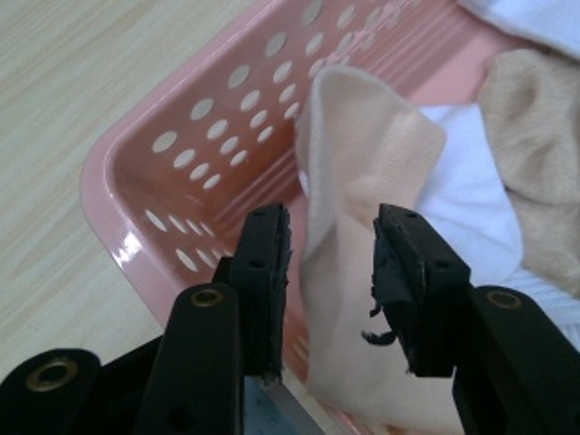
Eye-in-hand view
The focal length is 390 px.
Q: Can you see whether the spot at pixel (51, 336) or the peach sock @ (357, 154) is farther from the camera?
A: The farther one is the spot at pixel (51, 336).
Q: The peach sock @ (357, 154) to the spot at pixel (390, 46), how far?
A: It comes to 7.7 centimetres.
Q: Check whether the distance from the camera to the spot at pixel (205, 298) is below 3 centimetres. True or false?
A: False
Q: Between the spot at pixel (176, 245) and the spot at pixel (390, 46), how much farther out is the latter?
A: Depth difference is 6.6 centimetres.
